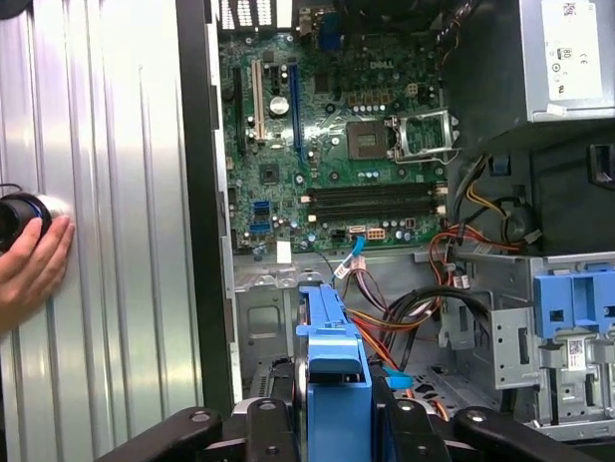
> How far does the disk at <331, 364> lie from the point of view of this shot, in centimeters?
12.7 centimeters
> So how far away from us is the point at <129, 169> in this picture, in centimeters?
44.0 centimeters
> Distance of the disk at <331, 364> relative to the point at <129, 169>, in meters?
0.392 meters
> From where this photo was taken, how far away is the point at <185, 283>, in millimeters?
442 millimeters
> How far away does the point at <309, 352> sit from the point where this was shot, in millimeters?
131 millimeters
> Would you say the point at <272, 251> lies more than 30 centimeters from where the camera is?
yes
